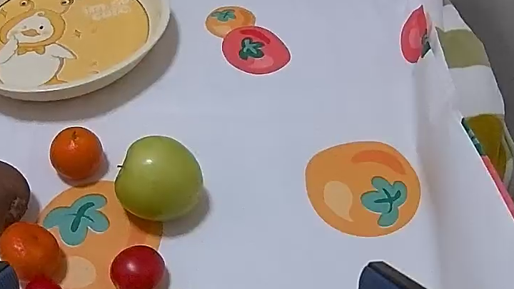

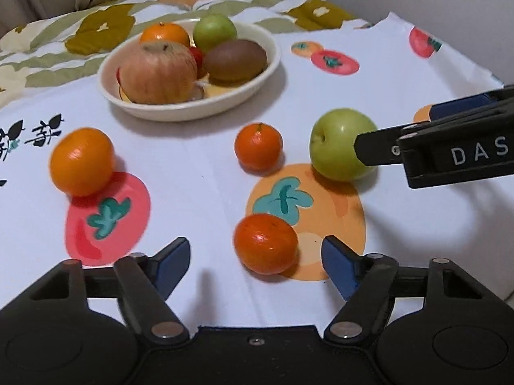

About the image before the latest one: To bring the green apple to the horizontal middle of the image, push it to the right.
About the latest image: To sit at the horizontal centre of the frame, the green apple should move left.
